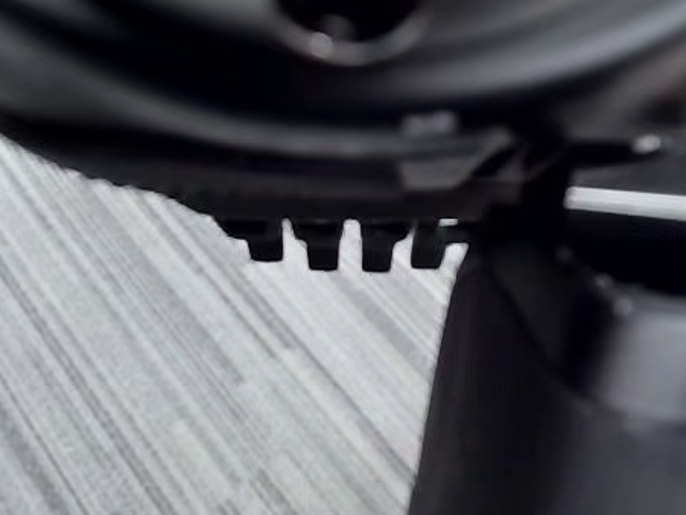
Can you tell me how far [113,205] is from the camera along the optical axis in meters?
0.658

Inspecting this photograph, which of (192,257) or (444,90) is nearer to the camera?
(444,90)

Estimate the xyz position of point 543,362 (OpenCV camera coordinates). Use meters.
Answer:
(0.020, 0.010, 0.044)

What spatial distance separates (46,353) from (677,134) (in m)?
0.618

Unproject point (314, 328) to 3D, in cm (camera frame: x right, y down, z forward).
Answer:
(-4.1, 10.3, 63.0)

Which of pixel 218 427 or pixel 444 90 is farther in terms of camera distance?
pixel 218 427

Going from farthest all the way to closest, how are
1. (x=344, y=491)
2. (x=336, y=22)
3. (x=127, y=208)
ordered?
(x=127, y=208)
(x=344, y=491)
(x=336, y=22)

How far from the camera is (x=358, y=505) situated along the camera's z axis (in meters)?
0.514

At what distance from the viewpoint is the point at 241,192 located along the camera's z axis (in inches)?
2.67

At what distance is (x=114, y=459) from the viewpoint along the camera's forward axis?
18.87 inches

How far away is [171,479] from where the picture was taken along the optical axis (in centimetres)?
48.3

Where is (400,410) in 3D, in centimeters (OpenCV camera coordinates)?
(7.7, 20.9, 59.5)

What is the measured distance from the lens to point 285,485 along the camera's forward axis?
0.507m

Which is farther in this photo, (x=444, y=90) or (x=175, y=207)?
(x=175, y=207)

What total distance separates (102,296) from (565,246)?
2.048 feet

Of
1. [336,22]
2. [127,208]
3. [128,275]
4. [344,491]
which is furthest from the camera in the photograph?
[127,208]

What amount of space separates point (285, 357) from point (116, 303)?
22.3 cm

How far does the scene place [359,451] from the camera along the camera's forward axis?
1.804 feet

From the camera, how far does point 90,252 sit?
60.9 cm

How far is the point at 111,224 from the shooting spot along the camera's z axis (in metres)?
0.640

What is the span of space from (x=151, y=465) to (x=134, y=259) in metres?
0.270

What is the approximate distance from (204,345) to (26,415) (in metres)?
0.194
